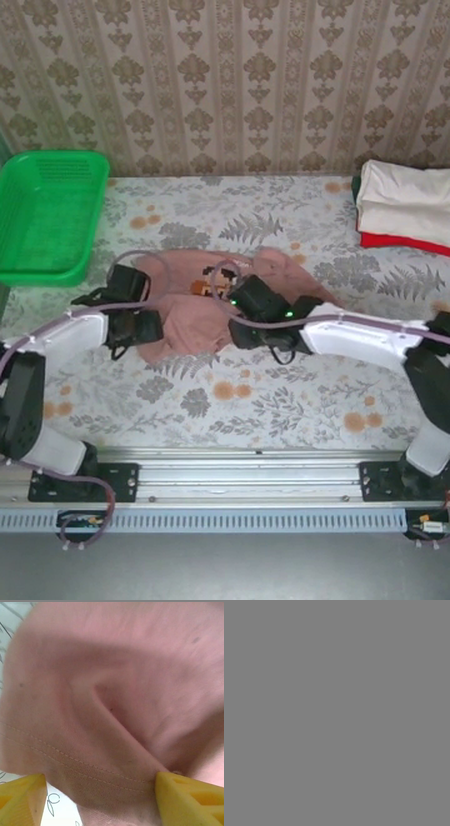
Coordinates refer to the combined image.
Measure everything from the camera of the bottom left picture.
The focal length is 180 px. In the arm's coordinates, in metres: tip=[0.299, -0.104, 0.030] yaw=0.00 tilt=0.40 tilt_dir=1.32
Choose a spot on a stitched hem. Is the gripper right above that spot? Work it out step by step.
Stitched hem: pixel (87, 765)
Going straight down, the gripper lands at: (100, 779)
Gap right in the picture ≈ -0.007 m
Gap up in the picture ≈ 0.007 m
Picture right, in the arm's axes = (cos(yaw), sin(yaw)) = (cos(0.00), sin(0.00)) = (1.000, 0.000)
Picture up, in the arm's axes = (-sin(yaw), cos(yaw)) = (0.000, 1.000)
Move = gap right × picture right + gap up × picture up = -0.007 × (1.000, 0.000) + 0.007 × (0.000, 1.000) = (-0.007, 0.007) m
Target = tip + move = (0.299, -0.104) + (-0.007, 0.007) = (0.292, -0.097) m
Distance to move = √((-0.007)² + 0.007²) = 0.010 m
Lined up (within 0.02 m)? 0.010 < 0.02, so yes
